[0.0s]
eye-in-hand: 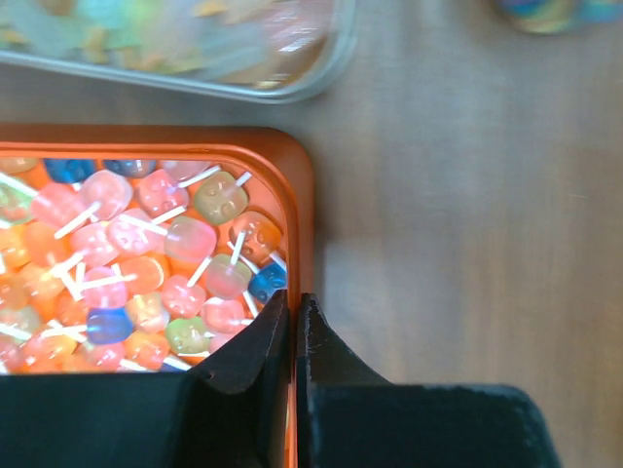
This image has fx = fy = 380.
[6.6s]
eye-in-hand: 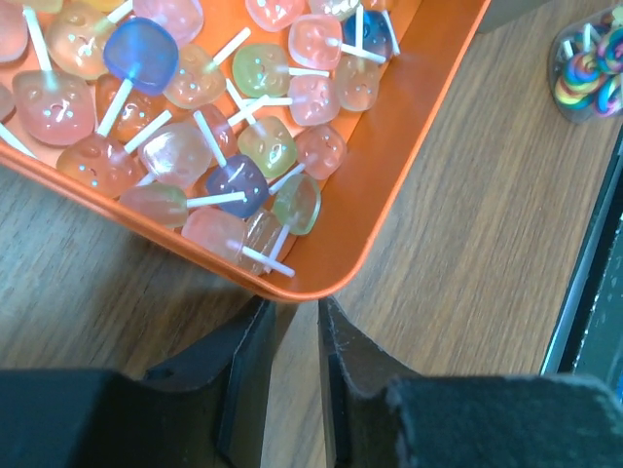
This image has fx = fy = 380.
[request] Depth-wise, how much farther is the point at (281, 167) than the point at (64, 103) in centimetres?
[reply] roughly 3.1 centimeters
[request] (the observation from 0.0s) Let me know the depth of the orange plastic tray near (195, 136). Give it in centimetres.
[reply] roughly 13.3 centimeters
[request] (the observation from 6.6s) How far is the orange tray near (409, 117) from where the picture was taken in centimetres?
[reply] roughly 13.2 centimeters
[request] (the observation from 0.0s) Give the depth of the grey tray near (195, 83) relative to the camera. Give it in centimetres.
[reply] roughly 15.0 centimeters
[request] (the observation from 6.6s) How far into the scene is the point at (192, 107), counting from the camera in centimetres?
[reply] roughly 13.0 centimeters
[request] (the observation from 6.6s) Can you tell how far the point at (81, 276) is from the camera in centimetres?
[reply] roughly 12.7 centimeters
